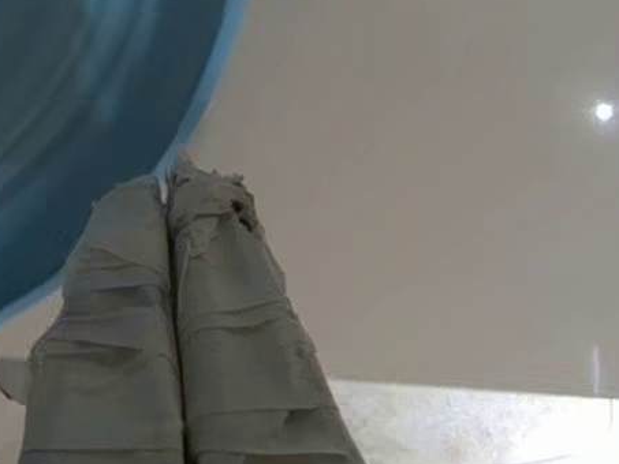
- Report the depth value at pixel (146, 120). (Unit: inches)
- About 6.6 in
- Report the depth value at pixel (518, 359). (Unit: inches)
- About 9.0 in
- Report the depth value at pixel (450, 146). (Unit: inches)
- About 7.5 in
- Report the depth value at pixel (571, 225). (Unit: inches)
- About 8.2 in
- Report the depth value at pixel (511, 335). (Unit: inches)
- About 8.8 in
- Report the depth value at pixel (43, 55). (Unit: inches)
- About 6.6 in
